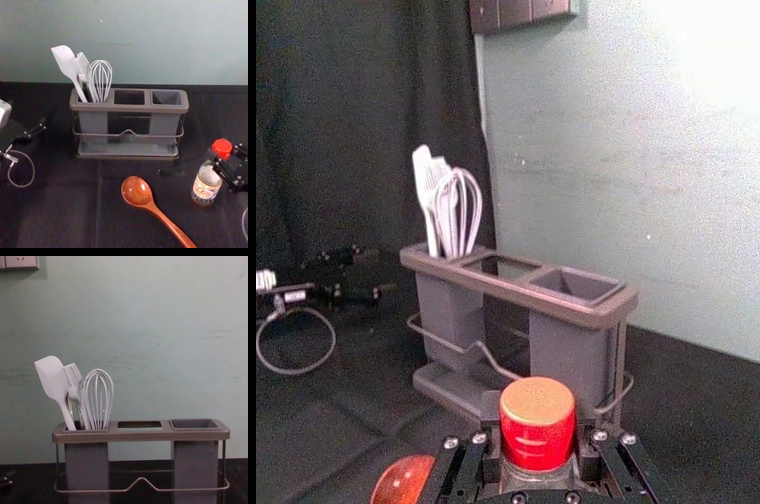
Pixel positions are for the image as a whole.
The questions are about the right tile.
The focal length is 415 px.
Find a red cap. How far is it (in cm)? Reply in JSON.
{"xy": [537, 422], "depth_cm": 11.5}
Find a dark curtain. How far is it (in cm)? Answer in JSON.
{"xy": [331, 125], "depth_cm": 86.9}
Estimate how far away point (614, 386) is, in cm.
31.8
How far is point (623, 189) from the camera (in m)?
0.85
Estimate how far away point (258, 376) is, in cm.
50.0
